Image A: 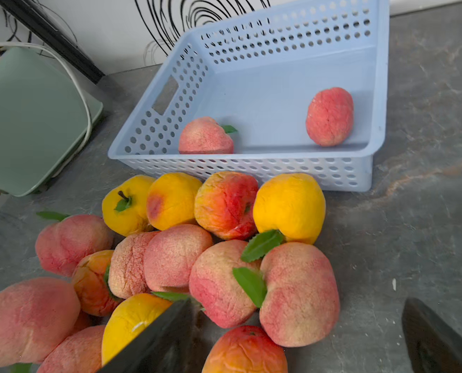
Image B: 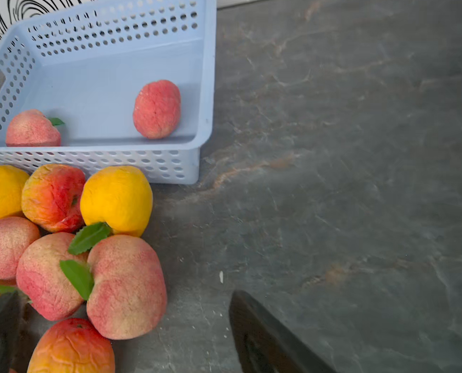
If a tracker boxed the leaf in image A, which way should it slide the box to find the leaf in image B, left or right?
left

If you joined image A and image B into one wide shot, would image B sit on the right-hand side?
yes

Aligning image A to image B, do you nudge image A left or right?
left

